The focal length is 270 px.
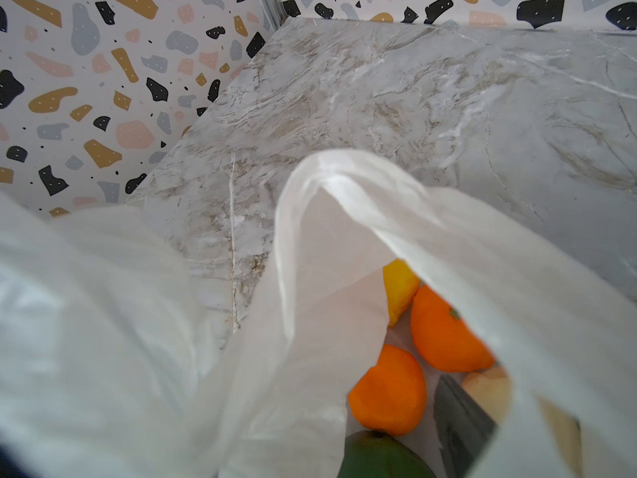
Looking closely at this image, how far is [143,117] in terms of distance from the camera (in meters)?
0.535

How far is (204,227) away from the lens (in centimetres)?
40.5

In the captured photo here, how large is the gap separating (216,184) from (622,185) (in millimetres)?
495

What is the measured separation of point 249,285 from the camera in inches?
13.13

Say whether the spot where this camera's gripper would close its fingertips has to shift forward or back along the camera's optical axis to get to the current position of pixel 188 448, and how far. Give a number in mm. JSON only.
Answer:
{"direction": "back", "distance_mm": 25}

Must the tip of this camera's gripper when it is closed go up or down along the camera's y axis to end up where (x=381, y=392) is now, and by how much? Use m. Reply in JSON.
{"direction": "down", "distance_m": 0.057}

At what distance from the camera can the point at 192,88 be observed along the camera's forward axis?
57.7cm

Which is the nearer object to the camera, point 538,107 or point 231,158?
point 538,107

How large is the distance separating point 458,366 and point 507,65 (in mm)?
373

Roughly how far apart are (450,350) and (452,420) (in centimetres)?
13.1

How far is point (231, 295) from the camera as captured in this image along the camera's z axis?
1.104ft

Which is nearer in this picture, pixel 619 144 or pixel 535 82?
pixel 619 144

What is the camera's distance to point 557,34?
34.0cm

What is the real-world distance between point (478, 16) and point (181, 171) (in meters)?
0.548

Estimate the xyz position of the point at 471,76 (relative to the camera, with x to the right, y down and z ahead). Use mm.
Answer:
(212, -210, 356)

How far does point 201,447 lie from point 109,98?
0.600m

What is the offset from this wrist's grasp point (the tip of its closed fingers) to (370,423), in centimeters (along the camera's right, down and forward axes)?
(3.4, 7.8, 10.2)

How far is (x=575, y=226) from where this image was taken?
0.781 ft

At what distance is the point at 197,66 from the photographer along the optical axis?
57.0 centimetres

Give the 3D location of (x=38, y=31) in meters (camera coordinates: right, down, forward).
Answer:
(-0.401, -0.280, 0.404)

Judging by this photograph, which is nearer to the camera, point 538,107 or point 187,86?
point 538,107

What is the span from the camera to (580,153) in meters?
0.263

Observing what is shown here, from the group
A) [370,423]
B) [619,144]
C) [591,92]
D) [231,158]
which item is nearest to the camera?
[370,423]

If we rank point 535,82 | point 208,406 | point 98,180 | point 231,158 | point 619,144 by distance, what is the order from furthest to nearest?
point 98,180
point 231,158
point 535,82
point 619,144
point 208,406

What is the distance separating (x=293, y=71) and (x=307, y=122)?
144mm

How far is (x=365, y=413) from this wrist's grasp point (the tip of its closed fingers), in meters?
0.127

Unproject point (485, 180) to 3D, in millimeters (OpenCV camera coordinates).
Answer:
(186, -61, 287)
